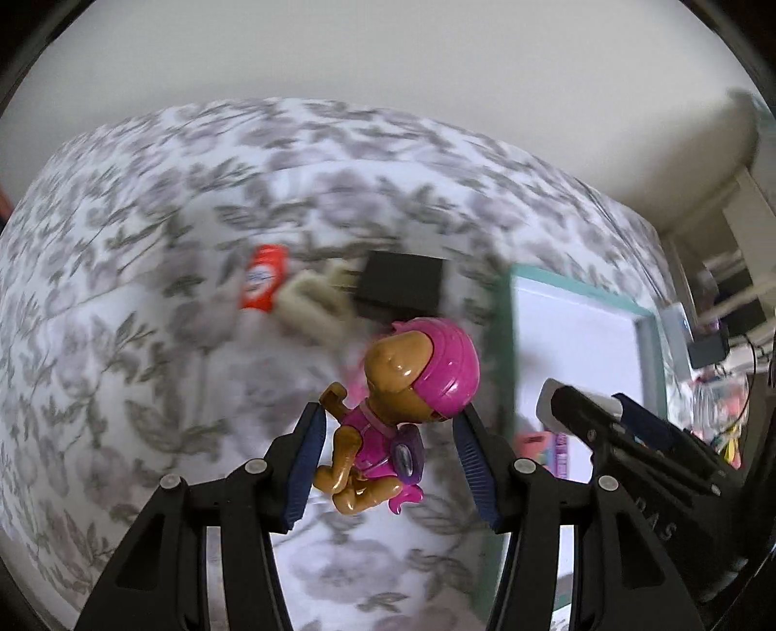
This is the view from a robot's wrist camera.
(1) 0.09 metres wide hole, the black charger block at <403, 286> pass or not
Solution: yes
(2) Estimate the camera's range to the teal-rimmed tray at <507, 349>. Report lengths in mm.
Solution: I'd estimate 209 millimetres.
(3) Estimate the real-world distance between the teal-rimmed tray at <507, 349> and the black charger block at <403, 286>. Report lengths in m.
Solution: I get 0.100 metres.
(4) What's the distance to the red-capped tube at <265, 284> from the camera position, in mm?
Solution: It's roughly 190 millimetres from the lens.
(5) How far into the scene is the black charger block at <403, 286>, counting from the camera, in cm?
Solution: Its depth is about 16.3 centimetres.
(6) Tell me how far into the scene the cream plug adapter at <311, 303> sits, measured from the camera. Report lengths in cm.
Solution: Close to 18.1 centimetres.
